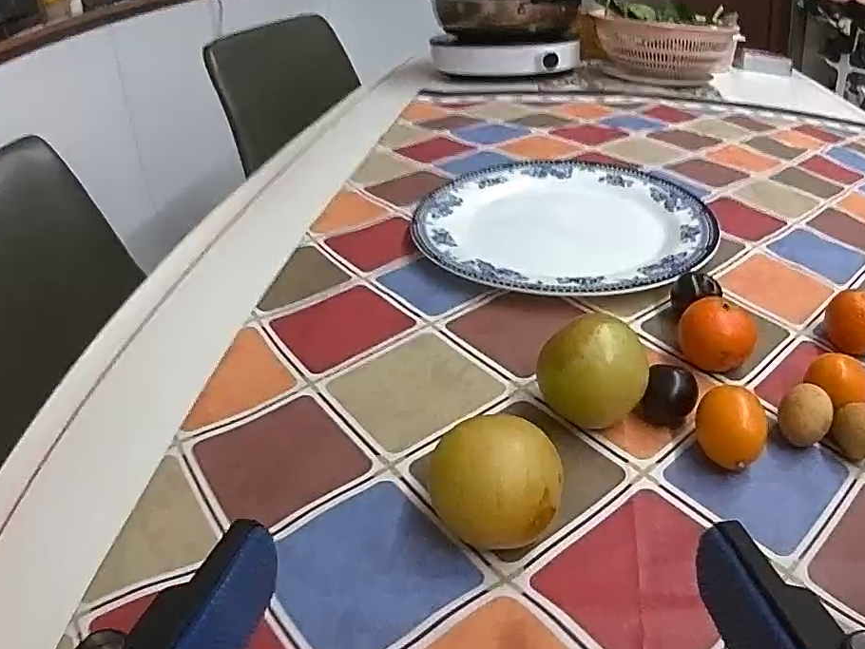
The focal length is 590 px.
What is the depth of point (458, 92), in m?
0.782
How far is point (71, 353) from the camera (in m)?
0.625
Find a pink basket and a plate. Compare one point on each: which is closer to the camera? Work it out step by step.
Pink basket: pixel (663, 50), depth ~ 74.3 cm
Plate: pixel (537, 226), depth ~ 41.3 cm
Depths: 41.3 < 74.3
Closer: plate
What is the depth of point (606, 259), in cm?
37.0
